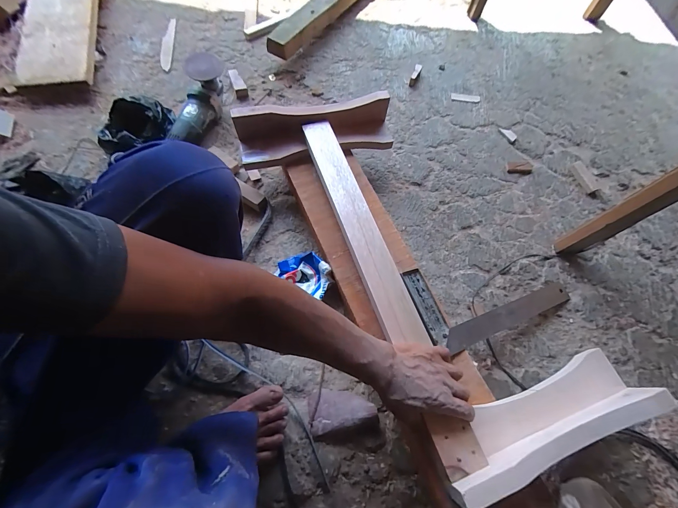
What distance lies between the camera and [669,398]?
1.321 ft

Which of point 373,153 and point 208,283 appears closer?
point 208,283

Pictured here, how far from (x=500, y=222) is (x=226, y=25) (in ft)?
3.32

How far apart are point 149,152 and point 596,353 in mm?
687

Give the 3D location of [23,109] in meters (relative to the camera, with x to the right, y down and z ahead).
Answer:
(-0.780, -0.357, 0.730)

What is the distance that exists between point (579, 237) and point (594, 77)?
2.173ft

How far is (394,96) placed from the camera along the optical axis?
0.84 m

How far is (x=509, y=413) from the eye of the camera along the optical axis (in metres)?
0.45

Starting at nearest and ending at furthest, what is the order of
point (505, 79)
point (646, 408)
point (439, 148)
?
point (646, 408) → point (439, 148) → point (505, 79)

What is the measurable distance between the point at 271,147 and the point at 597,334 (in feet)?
2.50

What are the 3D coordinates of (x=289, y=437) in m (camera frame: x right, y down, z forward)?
(-0.083, 0.306, 0.492)

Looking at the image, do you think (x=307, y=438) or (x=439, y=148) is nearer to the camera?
(x=307, y=438)

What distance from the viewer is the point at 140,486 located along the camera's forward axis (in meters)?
0.16

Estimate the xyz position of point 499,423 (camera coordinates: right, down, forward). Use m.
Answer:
(0.242, 0.255, 0.445)

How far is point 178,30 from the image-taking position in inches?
35.44

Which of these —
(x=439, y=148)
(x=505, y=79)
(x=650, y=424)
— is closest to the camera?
(x=650, y=424)

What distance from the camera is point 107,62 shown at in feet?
2.70

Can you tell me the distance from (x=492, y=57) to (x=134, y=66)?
1.06m

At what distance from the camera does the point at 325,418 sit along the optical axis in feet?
1.62

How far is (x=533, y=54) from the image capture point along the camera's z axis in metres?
0.93

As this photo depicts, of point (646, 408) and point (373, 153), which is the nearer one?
point (646, 408)

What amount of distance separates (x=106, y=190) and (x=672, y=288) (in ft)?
3.25

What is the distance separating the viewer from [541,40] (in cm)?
96.4
